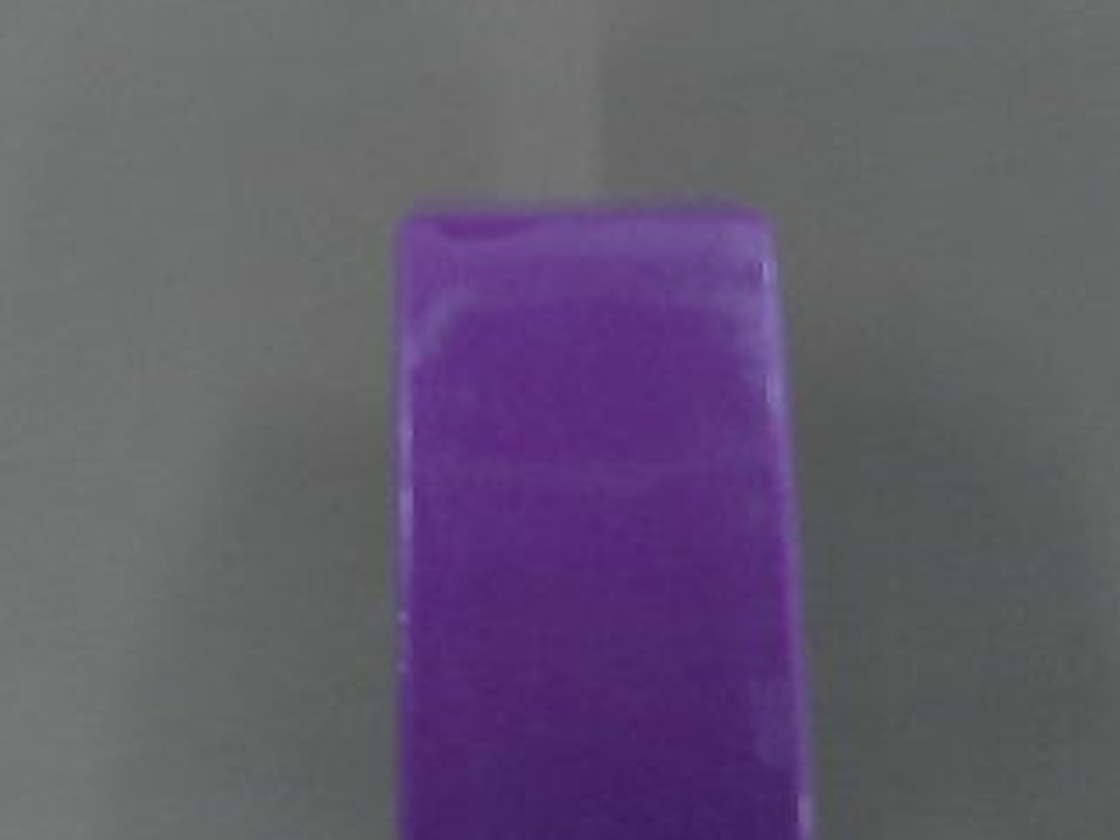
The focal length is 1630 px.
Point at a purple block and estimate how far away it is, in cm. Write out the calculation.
Location: (603, 785)
Endpoints: (404, 626), (799, 626)
Size in the image = 799 - 404 = 395 px
Actual size ≈ 3.1 cm
Depth = focal length · actual size / size in the image = 1630 · 3.1 / 395 = 12.8 cm
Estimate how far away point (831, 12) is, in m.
0.18
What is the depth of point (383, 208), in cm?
17.8
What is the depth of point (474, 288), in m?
0.13
